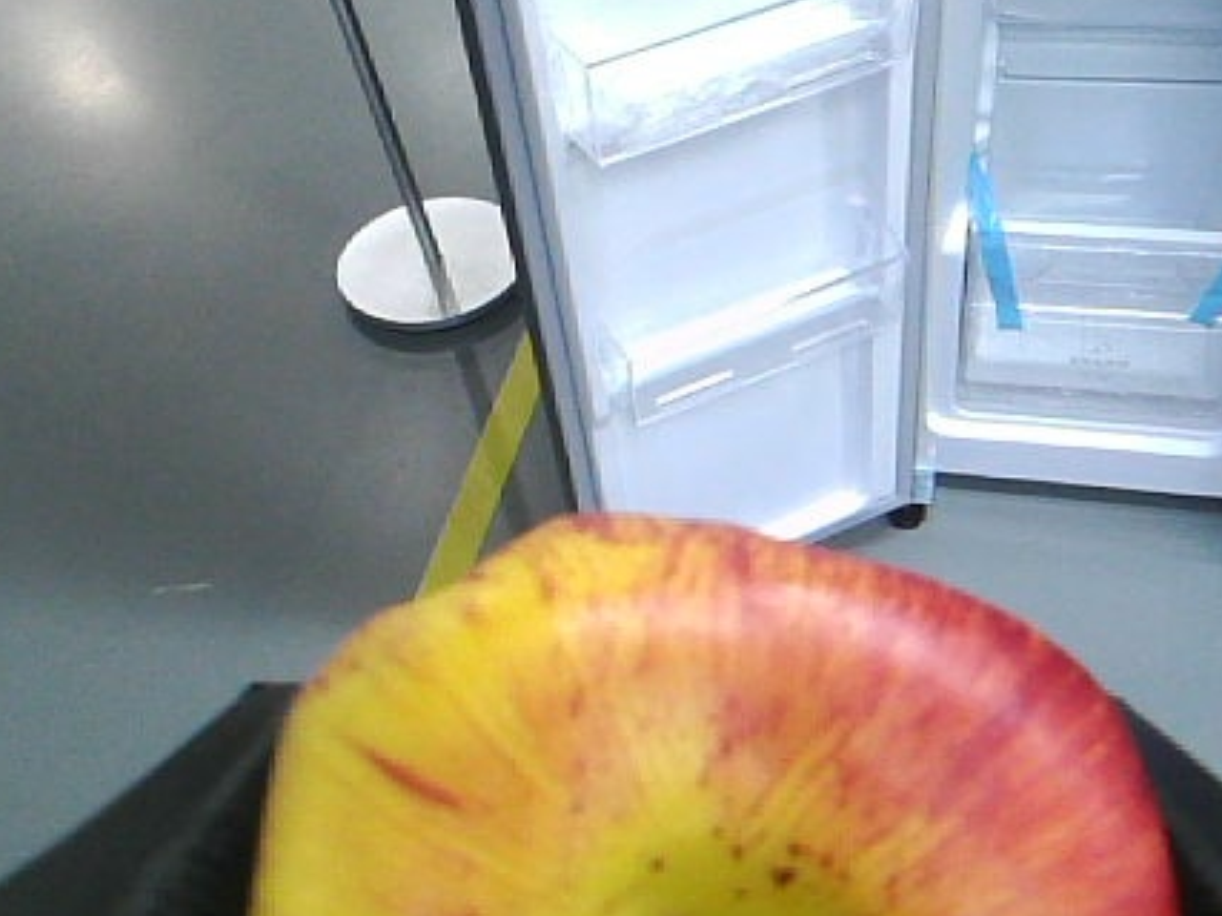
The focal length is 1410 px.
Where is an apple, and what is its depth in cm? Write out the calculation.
Location: (714, 825)
Endpoints: (261, 843), (1166, 843)
Apparent size = 1166 - 261 = 905 px
Physical size ≈ 5.7 cm
Distance = focal length · physical size / apparent size = 1410 · 5.7 / 905 = 8.9 cm
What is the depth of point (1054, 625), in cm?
150.4
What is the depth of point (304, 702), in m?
0.10
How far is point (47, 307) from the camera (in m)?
2.07
